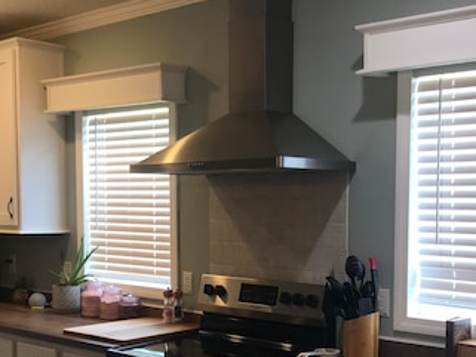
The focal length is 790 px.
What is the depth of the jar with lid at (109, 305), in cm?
411.3
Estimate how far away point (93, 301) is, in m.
4.195
